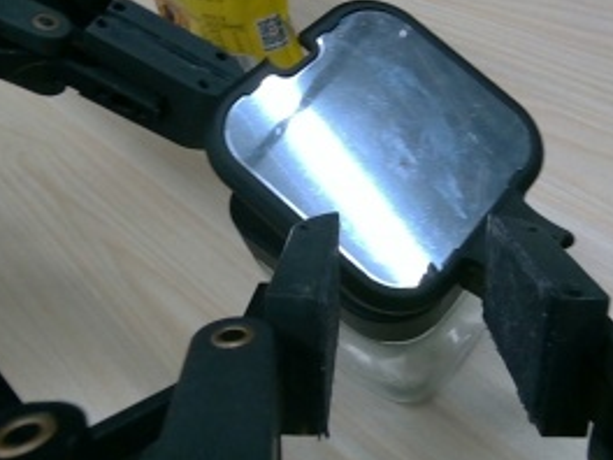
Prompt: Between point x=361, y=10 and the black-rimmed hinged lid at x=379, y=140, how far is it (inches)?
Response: 1.9 in

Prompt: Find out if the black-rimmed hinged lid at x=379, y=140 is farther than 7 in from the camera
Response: nope

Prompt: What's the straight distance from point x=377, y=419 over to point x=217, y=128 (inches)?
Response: 4.9 in

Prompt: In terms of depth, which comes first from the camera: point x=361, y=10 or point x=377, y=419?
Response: point x=361, y=10

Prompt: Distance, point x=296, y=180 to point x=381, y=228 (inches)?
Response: 0.8 in

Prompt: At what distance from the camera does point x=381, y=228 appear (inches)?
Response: 4.2 in

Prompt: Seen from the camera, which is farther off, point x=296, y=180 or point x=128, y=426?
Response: point x=296, y=180

